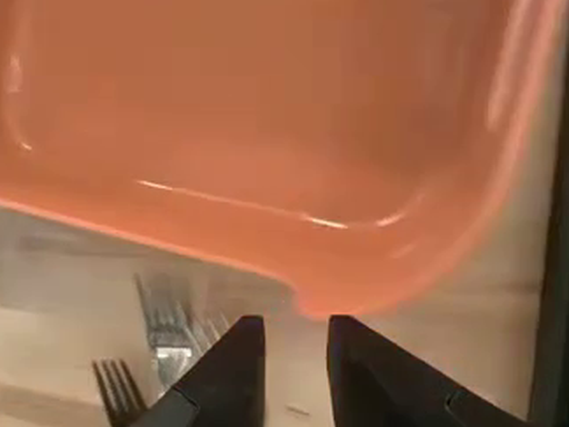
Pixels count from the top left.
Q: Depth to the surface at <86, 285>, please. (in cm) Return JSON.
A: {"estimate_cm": 29.4}
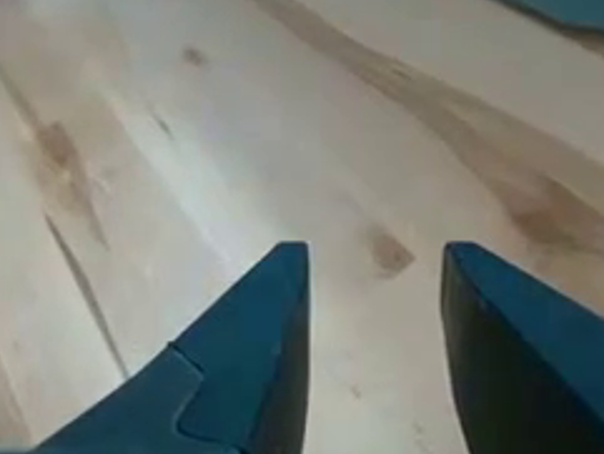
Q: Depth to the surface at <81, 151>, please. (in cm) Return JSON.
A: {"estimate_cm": 32.7}
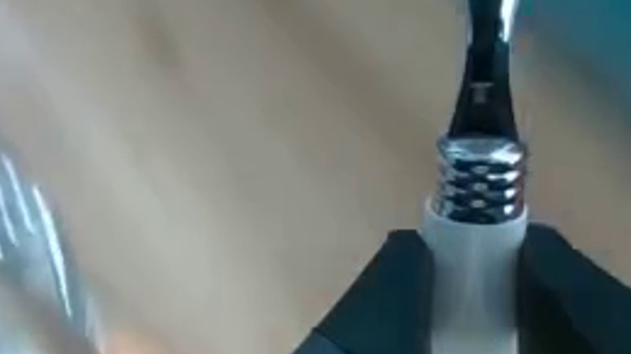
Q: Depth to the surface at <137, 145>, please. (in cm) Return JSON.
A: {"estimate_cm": 27.3}
